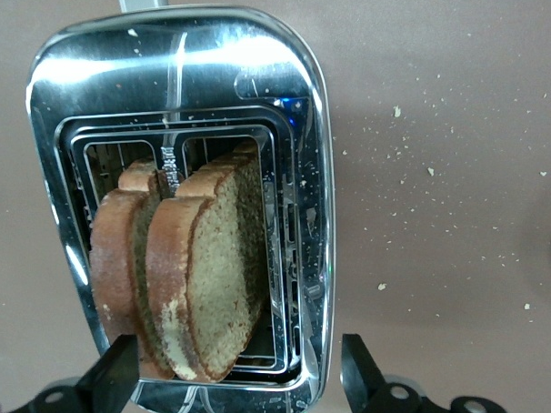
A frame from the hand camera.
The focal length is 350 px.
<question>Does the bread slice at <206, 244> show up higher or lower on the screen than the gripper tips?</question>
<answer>higher</answer>
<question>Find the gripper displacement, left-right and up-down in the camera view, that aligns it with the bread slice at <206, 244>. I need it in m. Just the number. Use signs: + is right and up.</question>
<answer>[-0.014, +0.048]</answer>
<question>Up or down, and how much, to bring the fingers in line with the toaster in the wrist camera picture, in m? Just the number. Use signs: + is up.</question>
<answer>+0.117</answer>
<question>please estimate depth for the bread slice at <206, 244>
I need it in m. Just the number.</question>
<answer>0.156</answer>
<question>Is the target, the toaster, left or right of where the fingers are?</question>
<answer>left</answer>
